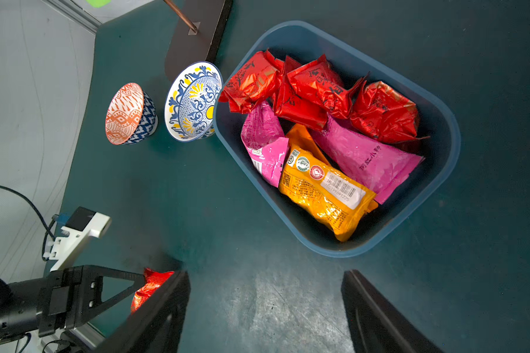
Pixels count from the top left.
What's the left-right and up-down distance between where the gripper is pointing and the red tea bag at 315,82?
right: 63 mm, up: 75 mm

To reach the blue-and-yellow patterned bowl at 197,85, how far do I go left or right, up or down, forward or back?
left: 102 mm, up: 64 mm, forward: 305 mm

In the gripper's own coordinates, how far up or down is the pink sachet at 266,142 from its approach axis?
up: 10 mm

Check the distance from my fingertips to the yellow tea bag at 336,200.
129 mm

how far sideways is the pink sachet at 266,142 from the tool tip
right: 12 mm

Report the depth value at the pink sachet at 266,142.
248 mm

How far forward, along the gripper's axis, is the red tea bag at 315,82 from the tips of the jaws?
171 mm

